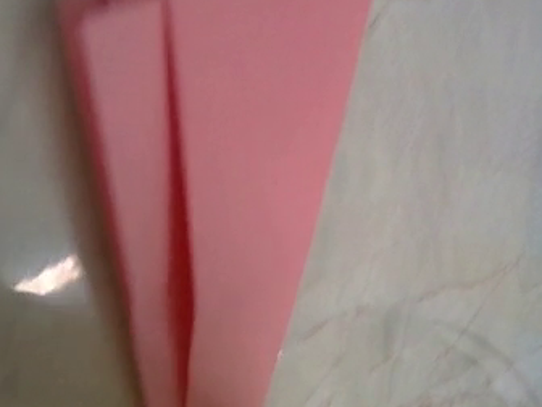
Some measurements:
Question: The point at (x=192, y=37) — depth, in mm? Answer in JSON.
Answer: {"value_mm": 66}

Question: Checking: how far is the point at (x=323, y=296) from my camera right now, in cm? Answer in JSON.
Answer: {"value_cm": 9.8}

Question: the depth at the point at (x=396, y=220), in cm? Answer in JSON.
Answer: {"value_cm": 11.0}

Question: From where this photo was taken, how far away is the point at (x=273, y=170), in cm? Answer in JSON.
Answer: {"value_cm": 8.0}

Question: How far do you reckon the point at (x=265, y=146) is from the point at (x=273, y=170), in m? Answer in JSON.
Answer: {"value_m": 0.004}

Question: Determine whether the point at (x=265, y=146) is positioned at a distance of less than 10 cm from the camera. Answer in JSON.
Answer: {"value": true}

